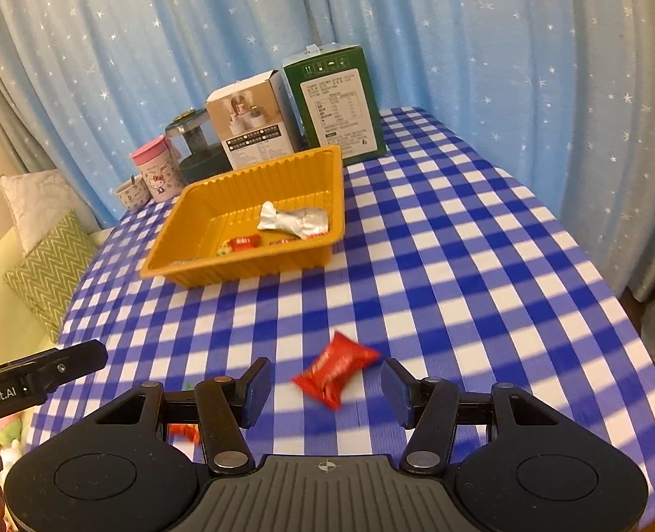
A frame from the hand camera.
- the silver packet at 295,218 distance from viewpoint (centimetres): 42.6
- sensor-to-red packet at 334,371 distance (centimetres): 25.6
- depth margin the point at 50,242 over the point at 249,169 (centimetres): 44.9
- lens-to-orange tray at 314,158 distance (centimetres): 46.7
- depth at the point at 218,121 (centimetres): 55.9
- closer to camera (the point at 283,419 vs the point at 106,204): point at 283,419
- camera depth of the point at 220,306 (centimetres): 38.5
